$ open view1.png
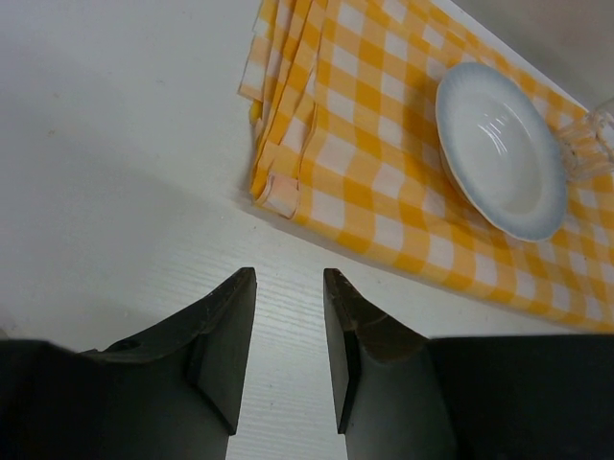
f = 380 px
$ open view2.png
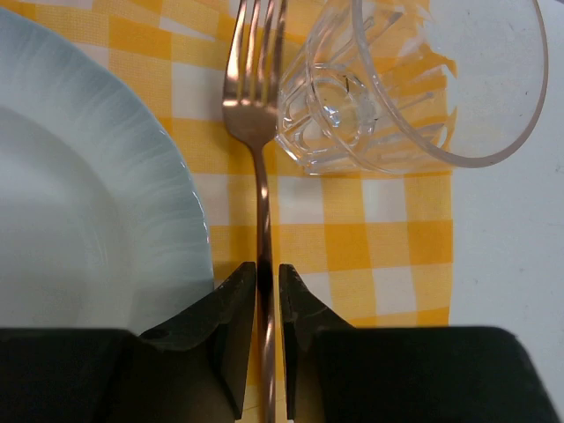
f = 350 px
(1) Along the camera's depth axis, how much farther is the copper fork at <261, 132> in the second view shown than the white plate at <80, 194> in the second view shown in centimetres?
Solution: around 3.3 centimeters
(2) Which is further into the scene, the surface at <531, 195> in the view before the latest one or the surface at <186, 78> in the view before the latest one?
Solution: the surface at <531, 195> in the view before the latest one
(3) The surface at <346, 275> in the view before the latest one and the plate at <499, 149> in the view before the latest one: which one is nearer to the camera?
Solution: the surface at <346, 275> in the view before the latest one
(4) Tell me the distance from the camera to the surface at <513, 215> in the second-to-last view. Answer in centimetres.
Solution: around 34.5 centimeters
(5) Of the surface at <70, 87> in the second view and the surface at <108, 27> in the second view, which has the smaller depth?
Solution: the surface at <70, 87> in the second view
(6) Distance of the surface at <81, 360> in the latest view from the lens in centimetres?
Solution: around 3.2 centimeters
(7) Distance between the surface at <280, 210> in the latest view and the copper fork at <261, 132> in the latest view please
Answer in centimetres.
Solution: around 3.8 centimeters
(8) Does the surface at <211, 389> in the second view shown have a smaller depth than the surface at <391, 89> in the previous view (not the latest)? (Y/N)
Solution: Y
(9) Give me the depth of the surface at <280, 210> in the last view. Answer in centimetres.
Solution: around 16.7 centimeters
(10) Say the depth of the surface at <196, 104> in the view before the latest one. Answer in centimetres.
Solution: around 25.4 centimeters
